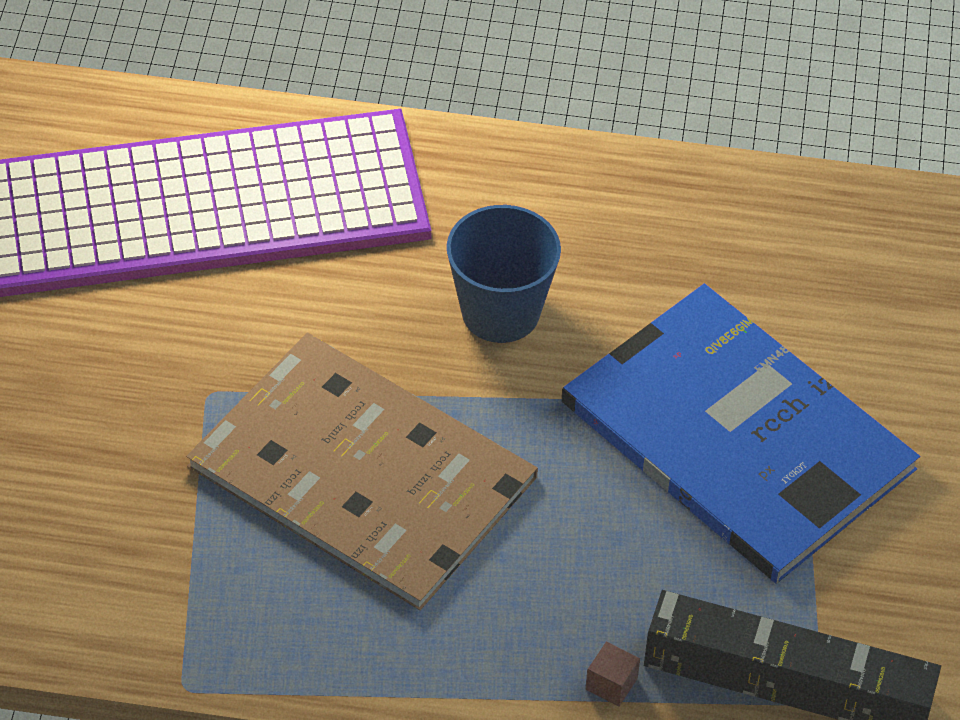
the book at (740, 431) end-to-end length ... 0.2 metres
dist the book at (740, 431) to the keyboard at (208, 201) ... 0.5 metres
